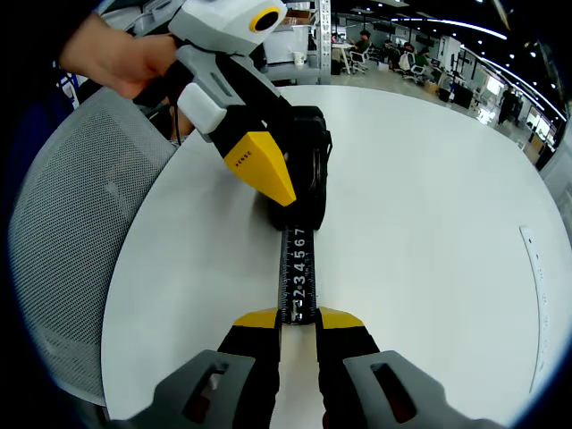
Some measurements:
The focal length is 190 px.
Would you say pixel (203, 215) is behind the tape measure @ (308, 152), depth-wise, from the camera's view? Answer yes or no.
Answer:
yes
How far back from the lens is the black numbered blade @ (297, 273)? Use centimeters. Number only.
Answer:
12.2
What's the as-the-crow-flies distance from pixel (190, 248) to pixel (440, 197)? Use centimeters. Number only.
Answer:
27.5
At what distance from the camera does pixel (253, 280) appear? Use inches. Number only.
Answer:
5.5
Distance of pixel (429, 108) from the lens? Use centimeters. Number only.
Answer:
33.3
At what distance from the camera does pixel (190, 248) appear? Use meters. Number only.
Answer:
0.160
